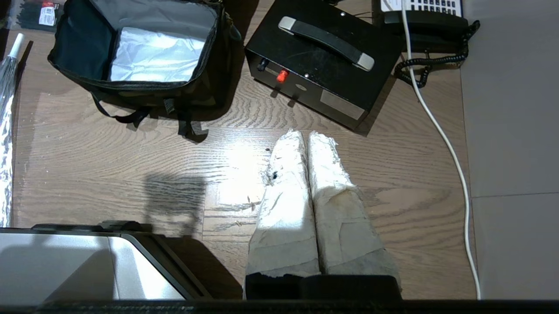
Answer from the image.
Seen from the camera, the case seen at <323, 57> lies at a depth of 22 inches.
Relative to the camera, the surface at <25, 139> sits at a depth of 27 inches.
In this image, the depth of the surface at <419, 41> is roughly 26 inches.
